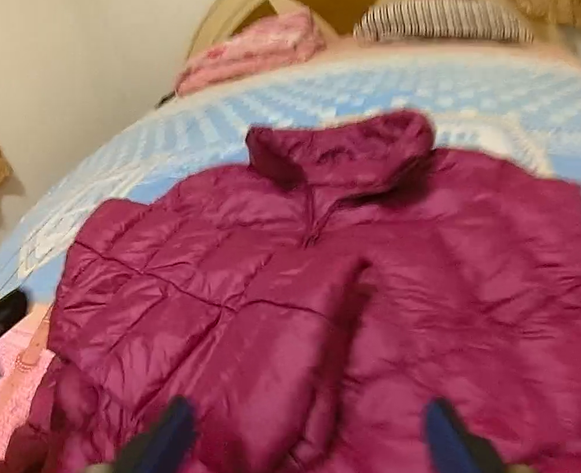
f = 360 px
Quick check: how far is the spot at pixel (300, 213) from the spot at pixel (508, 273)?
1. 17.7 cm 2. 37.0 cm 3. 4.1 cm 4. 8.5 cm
1
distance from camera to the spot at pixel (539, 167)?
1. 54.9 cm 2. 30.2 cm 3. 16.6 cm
2
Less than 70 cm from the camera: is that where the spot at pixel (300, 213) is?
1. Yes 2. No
1
